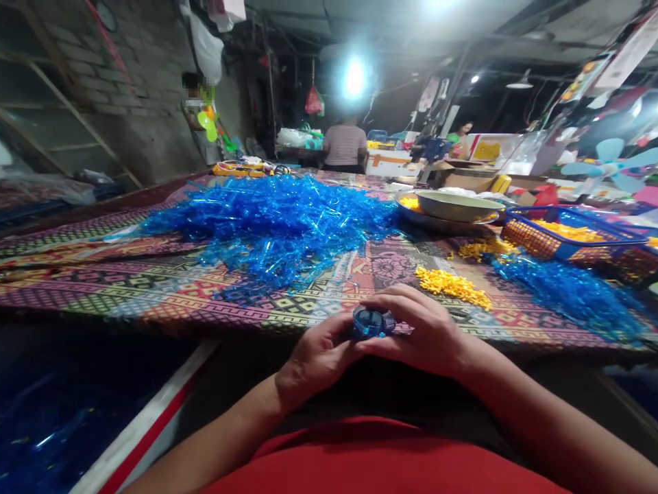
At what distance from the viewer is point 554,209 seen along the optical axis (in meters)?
0.661

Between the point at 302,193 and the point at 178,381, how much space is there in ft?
1.970

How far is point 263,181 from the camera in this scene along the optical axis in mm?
636

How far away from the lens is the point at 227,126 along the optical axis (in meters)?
4.168

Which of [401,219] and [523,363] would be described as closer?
[523,363]

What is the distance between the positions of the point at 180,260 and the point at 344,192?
0.552 meters

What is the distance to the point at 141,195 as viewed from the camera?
2.745 feet

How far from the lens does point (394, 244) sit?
62.5 cm

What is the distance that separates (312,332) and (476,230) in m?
0.801

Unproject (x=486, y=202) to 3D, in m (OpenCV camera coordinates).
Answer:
(0.456, -0.170, 0.599)

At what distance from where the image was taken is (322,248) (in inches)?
20.49

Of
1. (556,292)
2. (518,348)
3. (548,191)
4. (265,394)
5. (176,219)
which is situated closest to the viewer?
(265,394)

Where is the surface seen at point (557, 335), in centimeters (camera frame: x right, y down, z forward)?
(41.3, 21.2, 36.7)

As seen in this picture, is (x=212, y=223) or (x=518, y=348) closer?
(x=518, y=348)

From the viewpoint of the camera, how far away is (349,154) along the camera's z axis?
2.197 meters

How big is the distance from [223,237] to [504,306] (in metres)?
0.673

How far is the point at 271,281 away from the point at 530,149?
1.693 metres

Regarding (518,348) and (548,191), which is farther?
(548,191)

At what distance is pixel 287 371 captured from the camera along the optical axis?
0.230m

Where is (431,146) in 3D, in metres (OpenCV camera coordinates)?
(0.505, -0.658, 1.032)

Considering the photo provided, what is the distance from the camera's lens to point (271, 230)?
597mm

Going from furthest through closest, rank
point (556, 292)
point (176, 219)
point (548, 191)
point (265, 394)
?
point (548, 191) → point (176, 219) → point (556, 292) → point (265, 394)

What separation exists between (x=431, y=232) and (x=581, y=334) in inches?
17.92
